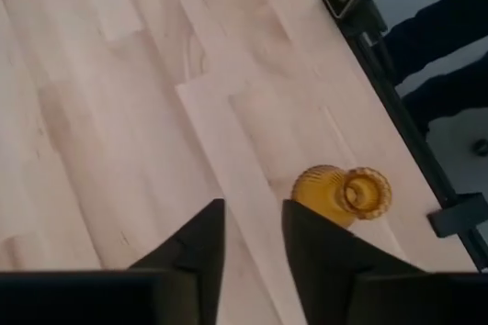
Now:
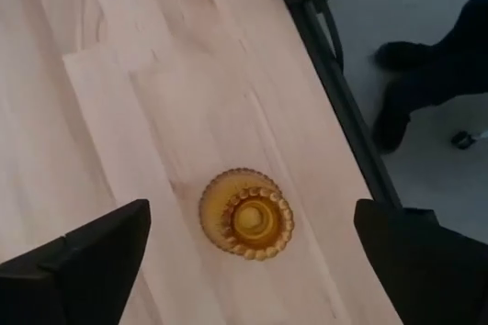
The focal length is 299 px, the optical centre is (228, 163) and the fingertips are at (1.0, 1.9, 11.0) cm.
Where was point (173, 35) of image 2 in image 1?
[260, 66]
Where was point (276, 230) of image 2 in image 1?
[376, 202]
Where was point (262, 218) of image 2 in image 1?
[358, 195]
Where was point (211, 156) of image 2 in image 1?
[298, 157]
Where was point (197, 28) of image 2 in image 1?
[278, 60]
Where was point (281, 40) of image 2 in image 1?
[343, 66]
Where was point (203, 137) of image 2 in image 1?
[290, 142]
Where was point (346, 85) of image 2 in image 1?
[400, 100]
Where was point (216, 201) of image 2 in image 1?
[314, 189]
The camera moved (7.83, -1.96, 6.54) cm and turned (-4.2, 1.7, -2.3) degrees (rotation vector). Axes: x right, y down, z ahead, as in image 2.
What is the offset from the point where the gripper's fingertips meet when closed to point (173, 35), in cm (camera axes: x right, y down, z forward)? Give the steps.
Same point in image 1: (260, 66)
Lens distortion: small
Without the rotation = (260, 66) rotated by (4.2, -1.7, 2.3) degrees = (256, 43)
Disparity in x = 256 - 173 = 83 px
Pixels from centre = 256 - 228 = 28 px
Depth = (focal length · move right - pixels from centre · move ahead) / disparity = (299 · 7.83 - 28 · 6.54) / 83 = (2341.17 - 183.12) / 83 = 2158.05 / 83 = 26.0 cm
Right of the camera ≈ -4.8 cm
Down from the camera ≈ -11.3 cm
Offset = (right, down, depth) - fingertips = (-4.8, -11.3, 26.0) - (1.0, 1.9, 11.0) = (-5.8, -13.2, 15.0) cm
Between the fingers? no
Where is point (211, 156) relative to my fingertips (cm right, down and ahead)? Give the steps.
Same point in image 1: (298, 157)
Lens distortion: small
Without the rotation = (298, 157) rotated by (4.2, -1.7, 2.3) degrees = (290, 138)
Disparity in x = 290 - 211 = 79 px
Pixels from centre = 290 - 228 = 62 px
Depth = (focal length · move right - pixels from centre · move ahead) / disparity = (299 · 7.83 - 62 · 6.54) / 79 = (2341.17 - 405.48) / 79 = 1935.69 / 79 = 24.5 cm
Right of the camera = (x - centre x) · depth / focal length = (211 - 228) · 24.5 / 299 = -1.4 cm
Down from the camera = (y - centre y) · depth / focal length = (156 - 163) · 24.5 / 299 = -0.6 cm
Offset = (right, down, depth) - fingertips = (-1.4, -0.6, 24.5) - (1.0, 1.9, 11.0) = (-2.4, -2.5, 13.5) cm
Between the fingers? no
